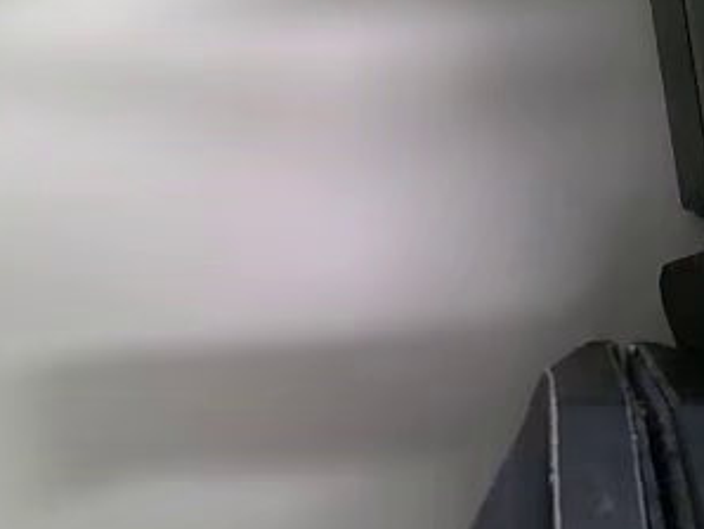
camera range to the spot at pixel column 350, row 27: 0.109 m
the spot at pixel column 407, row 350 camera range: 0.103 m
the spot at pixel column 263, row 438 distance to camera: 0.104 m
